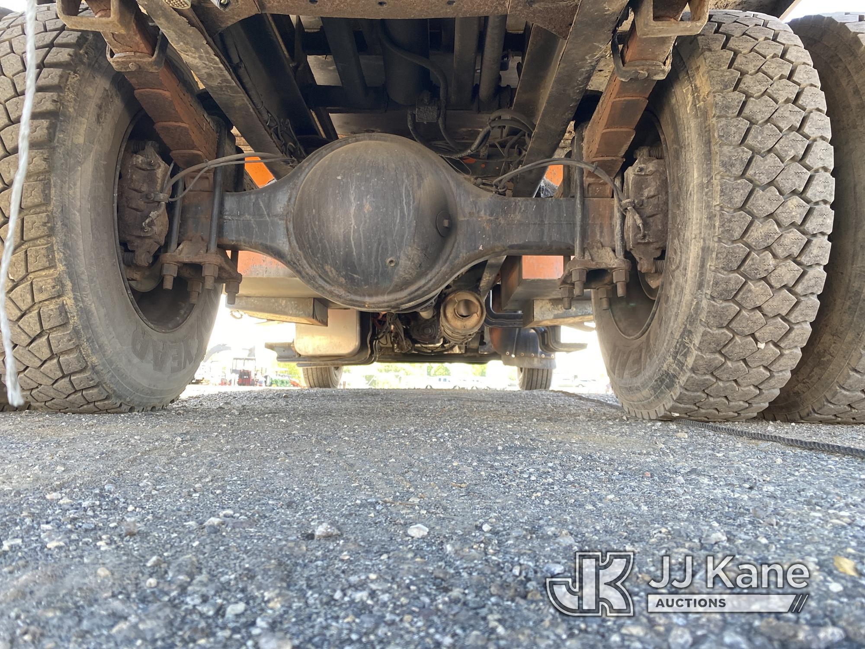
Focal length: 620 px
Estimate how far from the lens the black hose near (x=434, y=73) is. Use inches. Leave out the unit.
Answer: 68.7
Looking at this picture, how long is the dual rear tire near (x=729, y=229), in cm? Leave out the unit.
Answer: 89.2
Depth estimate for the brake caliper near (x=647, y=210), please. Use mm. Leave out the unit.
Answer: 1595
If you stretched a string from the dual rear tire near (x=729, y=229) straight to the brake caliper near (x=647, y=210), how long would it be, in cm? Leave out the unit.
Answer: 29.4
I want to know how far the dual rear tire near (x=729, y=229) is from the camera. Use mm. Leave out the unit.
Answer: 1327
